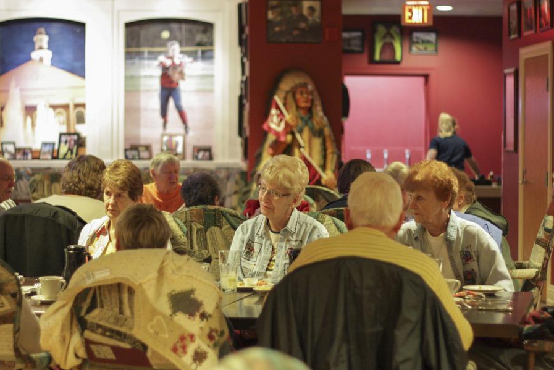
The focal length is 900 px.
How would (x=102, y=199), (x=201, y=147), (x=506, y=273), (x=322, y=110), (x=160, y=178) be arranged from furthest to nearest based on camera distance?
(x=201, y=147) > (x=322, y=110) > (x=160, y=178) > (x=102, y=199) > (x=506, y=273)

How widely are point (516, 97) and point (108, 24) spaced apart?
5153mm

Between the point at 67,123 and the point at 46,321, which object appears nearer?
the point at 46,321

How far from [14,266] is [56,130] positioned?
279 inches

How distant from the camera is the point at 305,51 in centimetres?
955

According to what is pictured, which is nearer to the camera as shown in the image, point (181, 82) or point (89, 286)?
point (89, 286)

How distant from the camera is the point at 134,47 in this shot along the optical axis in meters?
11.4

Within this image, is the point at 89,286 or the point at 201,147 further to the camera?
the point at 201,147

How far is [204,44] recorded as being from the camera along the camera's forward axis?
37.5 feet

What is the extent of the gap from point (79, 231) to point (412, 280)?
249 cm

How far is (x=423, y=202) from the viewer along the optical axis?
3.89 m

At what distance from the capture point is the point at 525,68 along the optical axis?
8.92 meters

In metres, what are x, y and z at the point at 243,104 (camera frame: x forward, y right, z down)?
(10.29, -0.39, -0.93)

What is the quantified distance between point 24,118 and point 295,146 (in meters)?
4.06

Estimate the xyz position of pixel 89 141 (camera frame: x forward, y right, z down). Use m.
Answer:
(11.32, -2.36, -0.54)

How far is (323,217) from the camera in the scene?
4.45 metres

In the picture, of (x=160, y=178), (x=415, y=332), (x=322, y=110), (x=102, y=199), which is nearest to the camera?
(x=415, y=332)

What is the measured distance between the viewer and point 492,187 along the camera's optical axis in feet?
34.6

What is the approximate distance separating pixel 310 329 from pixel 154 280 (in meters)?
0.48

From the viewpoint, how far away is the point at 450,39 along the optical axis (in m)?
13.9

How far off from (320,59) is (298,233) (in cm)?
569

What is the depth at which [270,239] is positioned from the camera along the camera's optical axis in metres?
4.08

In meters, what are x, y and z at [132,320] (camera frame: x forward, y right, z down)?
(2.66, -0.43, 0.40)
